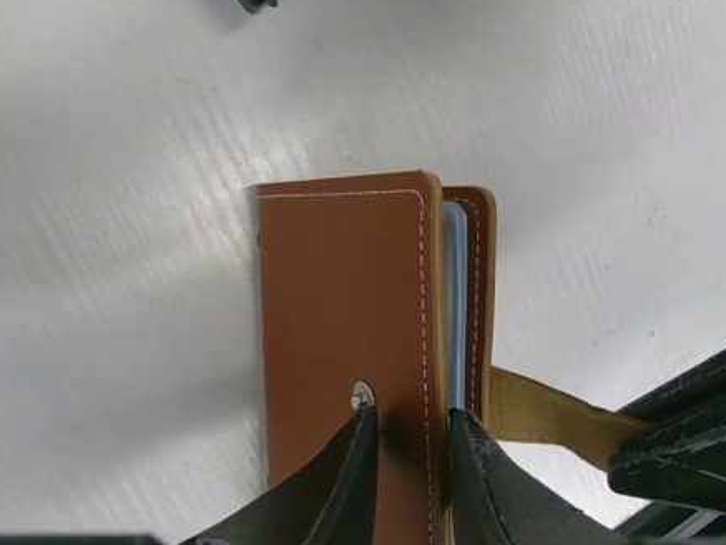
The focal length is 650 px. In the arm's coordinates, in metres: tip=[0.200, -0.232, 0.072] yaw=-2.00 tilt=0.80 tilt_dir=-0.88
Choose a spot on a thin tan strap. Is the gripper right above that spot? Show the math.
Thin tan strap: at (527, 411)
Where the gripper would land: (419, 419)
Error right in the image ≈ 0.025 m
Error up in the image ≈ 0.000 m
Image right, in the arm's axes = (cos(yaw), sin(yaw)) = (cos(-2.00), sin(-2.00)) = (-0.416, -0.909)
Image up, in the arm's axes = (-sin(yaw), cos(yaw)) = (0.909, -0.416)
Move = error right * image right + error up * image up = 0.025 * (-0.416, -0.909) + 0.000 * (0.909, -0.416) = (-0.010, -0.023) m
Target = tip + move = (0.200, -0.232) + (-0.010, -0.023) = (0.190, -0.255) m
Length of the move = sqrt((-0.010)^2 + (-0.023)^2) = 0.025 m
Lined up (within 0.02 m)? 0.025 >= 0.02, so no
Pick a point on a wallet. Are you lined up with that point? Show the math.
Wallet: at (376, 263)
Where the gripper would land: (419, 419)
Error right in the image ≈ -0.009 m
Error up in the image ≈ 0.037 m
Image right, in the arm's axes = (cos(yaw), sin(yaw)) = (cos(-2.00), sin(-2.00)) = (-0.416, -0.909)
Image up, in the arm's axes = (-sin(yaw), cos(yaw)) = (0.909, -0.416)
Move = error right * image right + error up * image up = -0.009 * (-0.416, -0.909) + 0.037 * (0.909, -0.416) = (0.037, -0.007) m
Target = tip + move = (0.200, -0.232) + (0.037, -0.007) = (0.237, -0.239) m
Length of the move = sqrt(0.037^2 + (-0.007)^2) = 0.038 m
Lined up (within 0.02 m)? 0.038 >= 0.02, so no
